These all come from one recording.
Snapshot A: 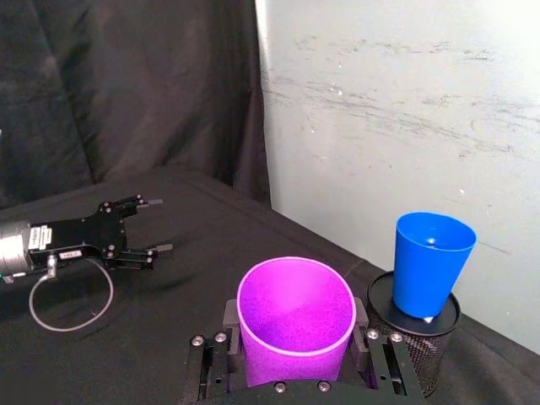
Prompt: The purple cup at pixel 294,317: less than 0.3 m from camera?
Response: Yes

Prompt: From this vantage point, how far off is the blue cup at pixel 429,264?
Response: 0.264 m

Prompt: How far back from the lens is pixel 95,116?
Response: 0.762 m

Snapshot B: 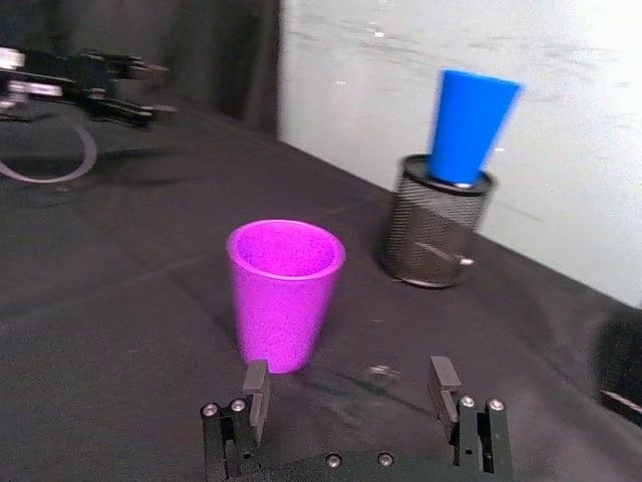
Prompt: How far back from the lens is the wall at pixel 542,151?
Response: 0.639 m

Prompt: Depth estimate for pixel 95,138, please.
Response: 0.555 m

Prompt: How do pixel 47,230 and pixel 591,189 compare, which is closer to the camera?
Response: Pixel 47,230

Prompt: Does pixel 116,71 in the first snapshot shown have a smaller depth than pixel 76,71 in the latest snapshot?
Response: No

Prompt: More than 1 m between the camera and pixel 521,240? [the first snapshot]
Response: No

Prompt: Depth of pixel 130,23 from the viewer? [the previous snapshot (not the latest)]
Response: 0.732 m

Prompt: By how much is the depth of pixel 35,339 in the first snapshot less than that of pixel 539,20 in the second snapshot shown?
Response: 0.198 m

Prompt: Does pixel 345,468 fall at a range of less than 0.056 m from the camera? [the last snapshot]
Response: No

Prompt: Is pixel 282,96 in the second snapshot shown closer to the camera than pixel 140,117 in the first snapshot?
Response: No

